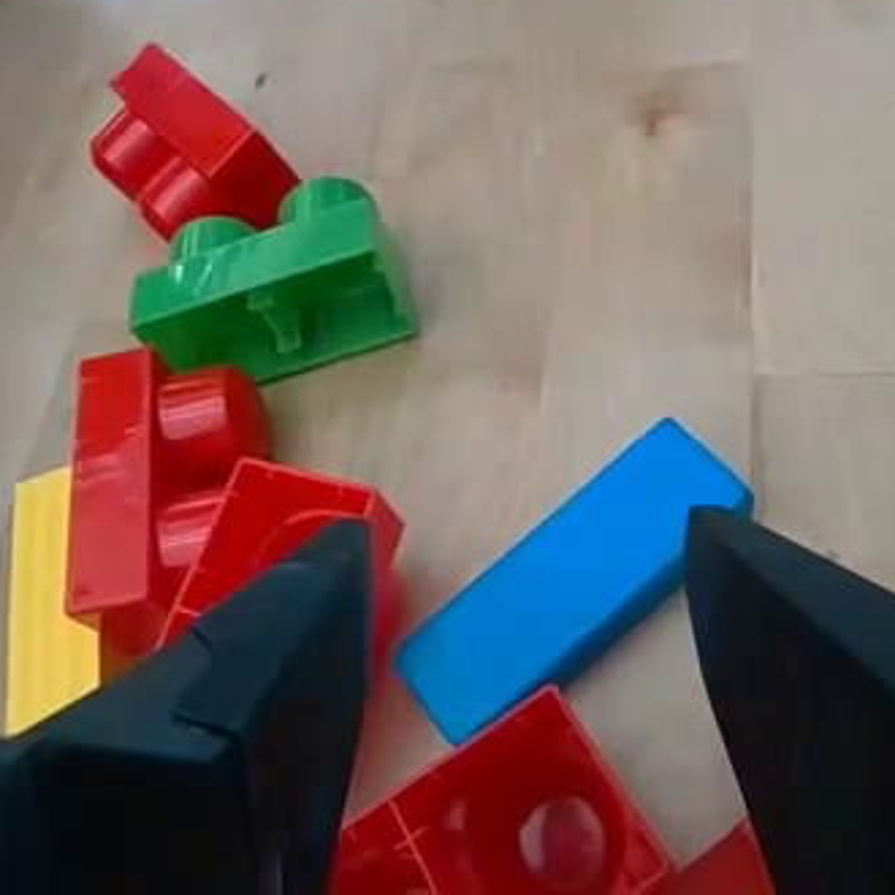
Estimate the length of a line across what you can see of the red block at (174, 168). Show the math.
Actual span: about 3.6 cm
Opposite edges: (139, 204), (231, 112)
Apparent span = sqrt((231 - 139)^2 + (204 - 112)^2) = 130 px
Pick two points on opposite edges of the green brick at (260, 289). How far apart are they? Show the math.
Actual span: about 6.5 cm
Opposite edges: (134, 330), (395, 247)
Apparent span = sqrt((395 - 134)^2 + (330 - 247)^2) = 274 px
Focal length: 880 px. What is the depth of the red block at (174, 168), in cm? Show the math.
Depth = focal length * actual span / apparent span = 880 * 3.6 / 130 = 24.4 cm
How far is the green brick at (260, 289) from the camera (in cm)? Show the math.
Depth = focal length * actual span / apparent span = 880 * 6.5 / 274 = 20.9 cm
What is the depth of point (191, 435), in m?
0.197
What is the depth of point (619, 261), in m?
0.216
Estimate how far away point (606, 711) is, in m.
0.170
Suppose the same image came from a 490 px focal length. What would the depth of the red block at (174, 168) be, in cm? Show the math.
Depth = focal length * actual span / apparent span = 490 * 3.6 / 130 = 13.6 cm
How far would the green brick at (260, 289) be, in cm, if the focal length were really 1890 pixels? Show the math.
Depth = focal length * actual span / apparent span = 1890 * 6.5 / 274 = 44.8 cm
